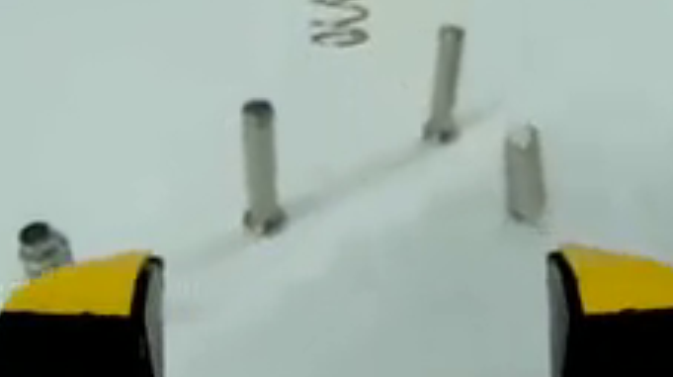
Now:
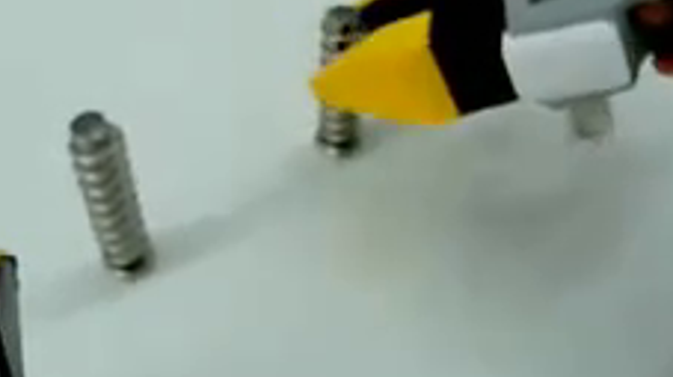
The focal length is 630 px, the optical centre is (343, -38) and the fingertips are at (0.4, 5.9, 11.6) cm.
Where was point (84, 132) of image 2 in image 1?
[32, 242]
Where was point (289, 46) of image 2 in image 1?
[223, 128]
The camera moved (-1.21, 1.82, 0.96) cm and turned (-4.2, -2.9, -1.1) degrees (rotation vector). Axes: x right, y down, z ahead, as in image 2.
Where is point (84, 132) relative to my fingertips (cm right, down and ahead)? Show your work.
Match in image 1: (32, 242)
Lens distortion: too large to triangulate
Estimated depth: about 14.6 cm
Right of the camera: about -6.6 cm
Down from the camera: about 4.3 cm
From the fingertips = (right, down, depth) - fingertips = (-6.6, 4.3, 14.6) - (0.4, 5.9, 11.6) = (-7.0, -1.6, 3.0) cm
Is that point where the fingertips would close? no
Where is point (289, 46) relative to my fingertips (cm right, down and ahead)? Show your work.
Match in image 1: (223, 128)
Lens distortion: too large to triangulate
Estimated depth: about 28.7 cm
Right of the camera = (x - centre x) * depth / focal length = (289 - 343) * 28.7 / 630 = -2.5 cm
Down from the camera = (y - centre y) * depth / focal length = (46 - (-38)) * 28.7 / 630 = 3.8 cm
From the fingertips = (right, down, depth) - fingertips = (-2.5, 3.8, 28.7) - (0.4, 5.9, 11.6) = (-2.9, -2.1, 17.1) cm
Is that point where the fingertips would close? no
